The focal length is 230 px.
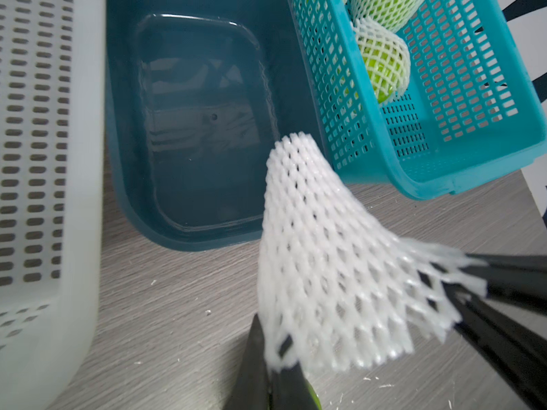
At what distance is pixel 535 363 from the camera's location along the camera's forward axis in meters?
0.09

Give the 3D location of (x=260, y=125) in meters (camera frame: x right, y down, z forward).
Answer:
(-0.014, -0.083, 0.251)

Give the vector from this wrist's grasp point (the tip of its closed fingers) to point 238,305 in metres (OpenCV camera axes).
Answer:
(-0.029, 0.041, 0.119)

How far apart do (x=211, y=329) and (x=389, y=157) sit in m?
0.20

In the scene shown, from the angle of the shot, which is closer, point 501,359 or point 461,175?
point 501,359

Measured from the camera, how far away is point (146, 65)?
0.704 feet

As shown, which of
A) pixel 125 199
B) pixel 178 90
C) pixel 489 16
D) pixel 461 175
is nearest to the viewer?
pixel 125 199

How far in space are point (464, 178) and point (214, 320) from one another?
247 mm

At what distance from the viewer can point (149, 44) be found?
0.22 meters

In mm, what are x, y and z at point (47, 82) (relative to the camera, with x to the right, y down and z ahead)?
(-191, -97, 182)

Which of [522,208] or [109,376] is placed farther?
[522,208]

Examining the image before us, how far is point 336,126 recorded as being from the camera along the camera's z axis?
8.41 inches

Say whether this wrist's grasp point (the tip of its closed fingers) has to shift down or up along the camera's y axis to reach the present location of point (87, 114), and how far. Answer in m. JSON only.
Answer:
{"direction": "up", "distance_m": 0.088}

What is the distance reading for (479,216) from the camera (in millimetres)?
373

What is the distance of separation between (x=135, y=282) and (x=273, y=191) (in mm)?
158

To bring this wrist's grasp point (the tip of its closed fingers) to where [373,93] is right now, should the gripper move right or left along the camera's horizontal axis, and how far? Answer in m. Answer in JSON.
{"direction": "right", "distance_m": 0.080}

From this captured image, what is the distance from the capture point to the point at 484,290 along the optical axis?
0.280 feet

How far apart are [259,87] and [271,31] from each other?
2.12 inches

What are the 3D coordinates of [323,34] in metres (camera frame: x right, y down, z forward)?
(0.045, -0.144, 0.203)

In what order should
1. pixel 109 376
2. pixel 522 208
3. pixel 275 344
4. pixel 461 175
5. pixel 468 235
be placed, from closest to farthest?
1. pixel 275 344
2. pixel 109 376
3. pixel 461 175
4. pixel 468 235
5. pixel 522 208

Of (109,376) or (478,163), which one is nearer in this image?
(109,376)

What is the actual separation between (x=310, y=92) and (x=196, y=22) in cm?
15.5

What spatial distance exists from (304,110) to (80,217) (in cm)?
18.6

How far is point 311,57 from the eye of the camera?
22.1 centimetres

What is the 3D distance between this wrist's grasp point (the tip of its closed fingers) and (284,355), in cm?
2.7

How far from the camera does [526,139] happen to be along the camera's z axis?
277mm

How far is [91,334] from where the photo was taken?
9.4 cm
